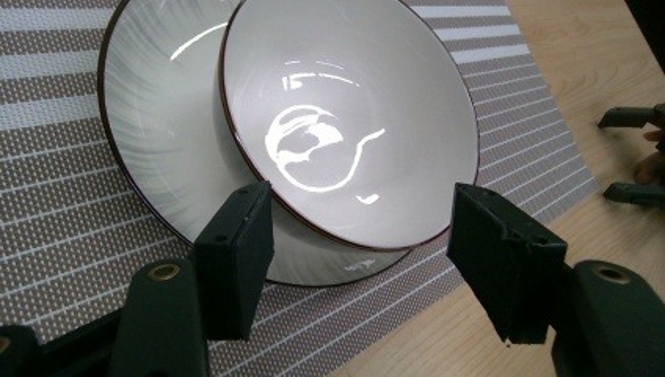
Query: What's the range from the camera to the surface at (x=483, y=60) (millimetres)?
Result: 304 mm.
Query: Which is nearest the camera out of the light wooden table at (x=565, y=47) and the striped placemat at (x=71, y=204)?
Result: The striped placemat.
Query: Any idea how far the surface at (x=460, y=299) is from the surface at (x=179, y=126) (millimetres)?
Result: 193 mm.
Query: Let me know the depth of the surface at (x=532, y=175). (Unit: millimetres)
Result: 290 mm.
